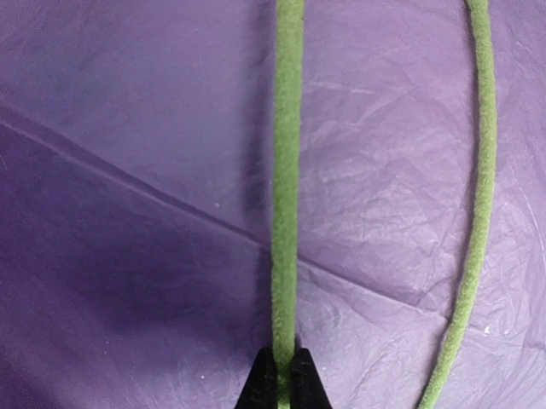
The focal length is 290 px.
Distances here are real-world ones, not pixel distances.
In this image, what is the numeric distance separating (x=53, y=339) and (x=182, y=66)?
0.383 feet

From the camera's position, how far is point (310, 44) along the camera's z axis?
79 mm

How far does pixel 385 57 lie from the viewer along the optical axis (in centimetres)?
8.2

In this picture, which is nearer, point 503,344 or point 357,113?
point 357,113

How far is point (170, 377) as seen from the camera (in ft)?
0.298

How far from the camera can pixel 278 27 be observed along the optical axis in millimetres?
75

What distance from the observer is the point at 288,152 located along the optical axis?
0.267 feet

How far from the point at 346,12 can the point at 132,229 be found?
0.328 ft

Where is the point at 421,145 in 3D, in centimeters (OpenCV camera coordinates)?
(4.8, -2.3, 8.8)

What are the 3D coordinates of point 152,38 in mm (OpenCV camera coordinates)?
(-41, -56, 74)

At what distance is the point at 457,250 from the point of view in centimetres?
9.5

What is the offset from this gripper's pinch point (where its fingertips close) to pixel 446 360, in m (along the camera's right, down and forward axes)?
(0.073, 0.013, 0.008)

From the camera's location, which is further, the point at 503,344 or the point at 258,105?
the point at 503,344

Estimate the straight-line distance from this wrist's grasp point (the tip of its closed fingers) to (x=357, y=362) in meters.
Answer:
0.029

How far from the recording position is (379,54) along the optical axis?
0.082 m

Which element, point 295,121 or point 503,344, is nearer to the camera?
point 295,121

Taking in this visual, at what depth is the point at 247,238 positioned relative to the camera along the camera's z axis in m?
0.086

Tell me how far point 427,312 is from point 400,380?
34 mm

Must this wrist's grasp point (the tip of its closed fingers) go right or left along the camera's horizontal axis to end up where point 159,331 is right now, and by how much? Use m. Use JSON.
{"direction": "left", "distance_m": 0.043}

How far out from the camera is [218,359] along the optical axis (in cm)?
9.1

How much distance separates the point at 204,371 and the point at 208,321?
0.022m

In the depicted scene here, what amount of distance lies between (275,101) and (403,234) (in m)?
0.060

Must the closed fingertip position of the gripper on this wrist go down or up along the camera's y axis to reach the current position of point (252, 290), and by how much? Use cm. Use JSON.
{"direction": "up", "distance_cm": 2.9}

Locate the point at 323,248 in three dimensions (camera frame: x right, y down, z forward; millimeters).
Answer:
(14, 11, 89)

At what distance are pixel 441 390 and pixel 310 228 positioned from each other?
0.108 metres
